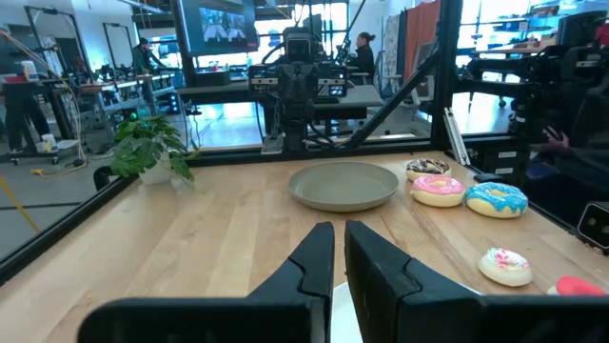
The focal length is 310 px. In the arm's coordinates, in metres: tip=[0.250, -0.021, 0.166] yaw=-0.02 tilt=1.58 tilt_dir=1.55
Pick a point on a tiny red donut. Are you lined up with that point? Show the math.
Tiny red donut: pixel (572, 286)
Going straight down, the gripper lands: below the image
Offset right in the image ≈ 0.249 m
Offset up in the image ≈ 0.155 m
Image right, in the arm's axes = (cos(yaw), sin(yaw)) = (cos(-0.02), sin(-0.02)) = (1.000, -0.020)
Image up, in the arm's axes = (-sin(yaw), cos(yaw)) = (0.020, 1.000)
Move = offset right * image right + offset up * image up = 0.249 * (1.000, -0.020) + 0.155 * (0.020, 1.000) = (0.252, 0.150) m
New position = tip + move = (0.250, -0.021) + (0.252, 0.150) = (0.502, 0.129) m
Length of the move = sqrt(0.252^2 + 0.150^2) = 0.293 m
Lined up (within 0.02 m)? 0.293 >= 0.02, so no
